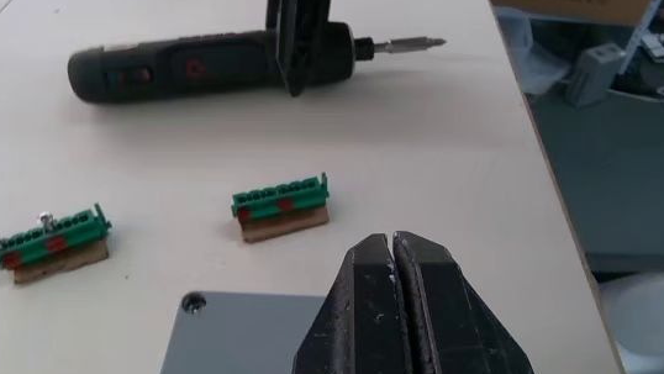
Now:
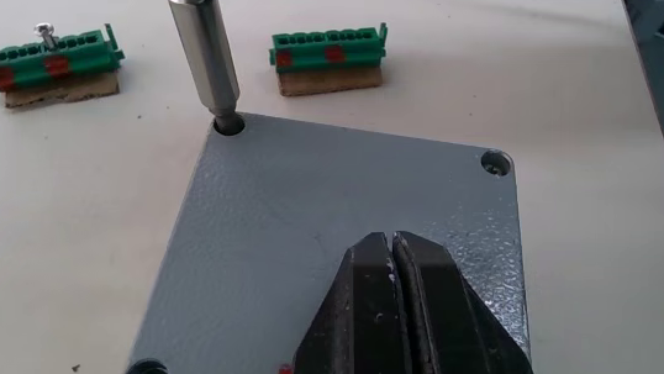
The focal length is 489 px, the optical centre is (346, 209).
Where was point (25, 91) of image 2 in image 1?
[30, 267]
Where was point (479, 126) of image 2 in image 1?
hidden
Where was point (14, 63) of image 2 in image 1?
[21, 248]
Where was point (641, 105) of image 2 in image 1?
[552, 207]
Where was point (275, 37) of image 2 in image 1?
[235, 196]
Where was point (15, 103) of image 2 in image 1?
[22, 279]
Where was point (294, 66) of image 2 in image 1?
[252, 217]
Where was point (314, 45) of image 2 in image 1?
[267, 199]
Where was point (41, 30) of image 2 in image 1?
[42, 219]
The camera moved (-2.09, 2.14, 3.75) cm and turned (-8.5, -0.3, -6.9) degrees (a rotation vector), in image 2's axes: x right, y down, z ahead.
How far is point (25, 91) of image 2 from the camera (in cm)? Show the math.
In image 1: (30, 267)
Lens distortion: small
Corrected for the turn = (30, 267) rotated by (8.5, 0.3, 6.9) degrees = (34, 156)
Parallax in y = 156 − 91 = 65 px
Pixels from centre = 156 − 209 = -53 px
Depth = (focal length × move down − pixels from centre × move ahead) ÷ parallax = (489 × 2.14 − (-53) × 3.75) ÷ 65 = (1046.46 − (-198.75)) ÷ 65 = 1245.21 ÷ 65 = 19.2 cm
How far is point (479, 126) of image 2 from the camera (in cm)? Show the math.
In image 1: hidden, so can't triangulate
Depth by eye ≈ 20.3 cm
